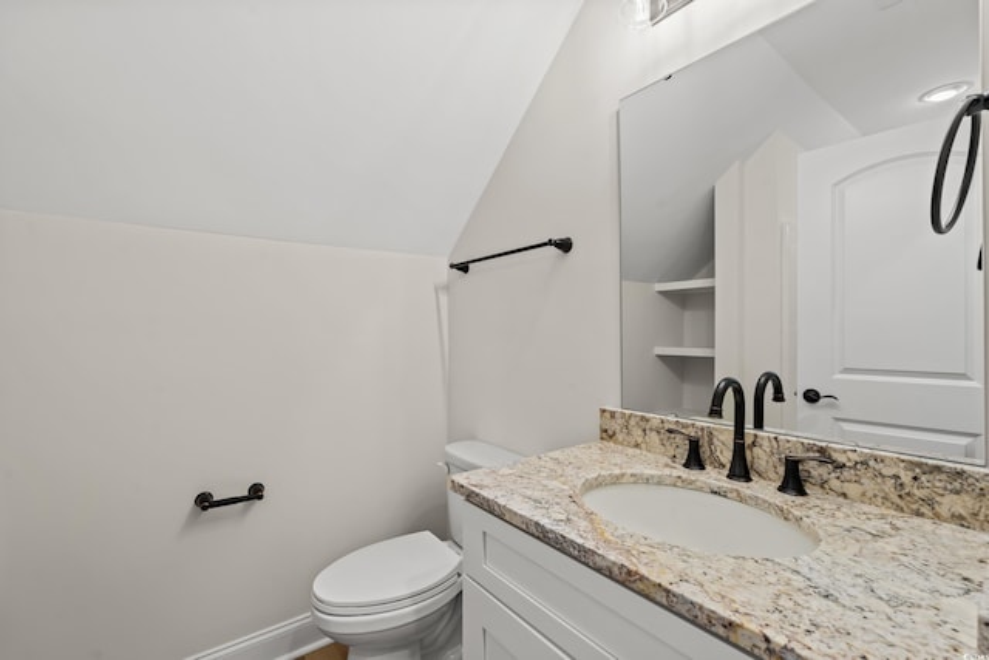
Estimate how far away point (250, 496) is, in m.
1.437
